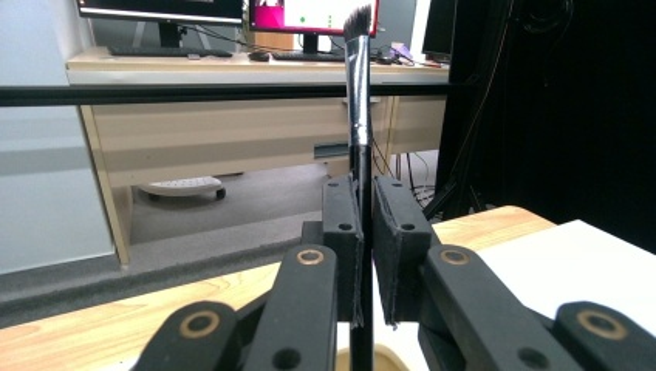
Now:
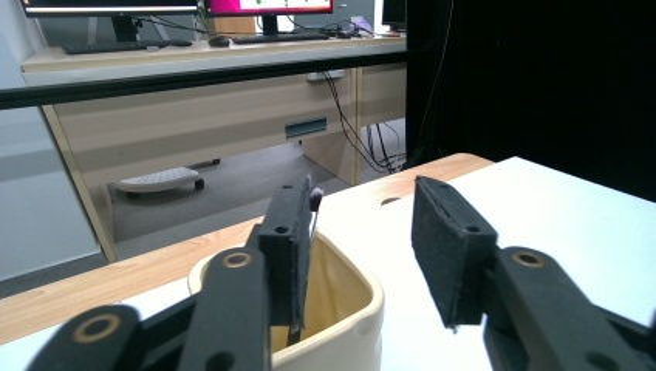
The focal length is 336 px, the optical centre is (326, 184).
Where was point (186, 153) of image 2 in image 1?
[212, 163]
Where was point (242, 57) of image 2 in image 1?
[280, 74]
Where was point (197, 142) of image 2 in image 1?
[224, 154]
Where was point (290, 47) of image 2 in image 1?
[328, 67]
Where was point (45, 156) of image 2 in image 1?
[76, 153]
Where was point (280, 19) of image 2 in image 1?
[321, 39]
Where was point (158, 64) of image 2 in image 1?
[197, 73]
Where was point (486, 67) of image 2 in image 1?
[531, 108]
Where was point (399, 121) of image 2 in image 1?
[432, 152]
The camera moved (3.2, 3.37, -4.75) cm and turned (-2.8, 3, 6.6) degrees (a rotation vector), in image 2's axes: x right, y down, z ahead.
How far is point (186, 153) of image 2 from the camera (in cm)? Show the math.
Match in image 1: (212, 163)
Lens distortion: small
Without the rotation = (212, 163) rotated by (2.8, -3, -6.6) degrees = (189, 161)
Parallax in y = 161 - 153 = 8 px, too small to triangulate
Estimated depth ≈ 131.6 cm
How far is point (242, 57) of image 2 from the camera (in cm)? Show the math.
Match in image 1: (280, 74)
Lens distortion: small
Without the rotation = (280, 74) rotated by (2.8, -3, -6.6) degrees = (247, 62)
Parallax in x = 247 - 242 = 5 px, too small to triangulate
Estimated depth ≈ 125.1 cm
